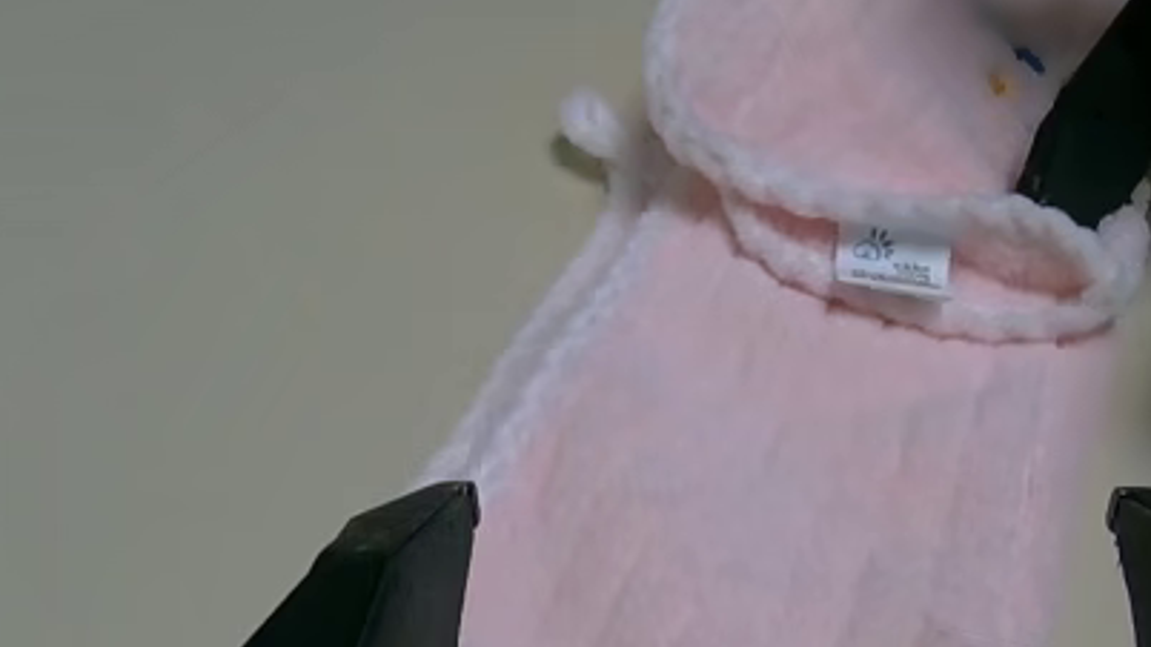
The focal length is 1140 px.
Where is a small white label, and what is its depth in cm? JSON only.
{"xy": [894, 259], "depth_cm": 25.8}
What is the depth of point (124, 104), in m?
0.352
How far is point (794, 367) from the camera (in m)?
0.251
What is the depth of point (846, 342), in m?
0.256
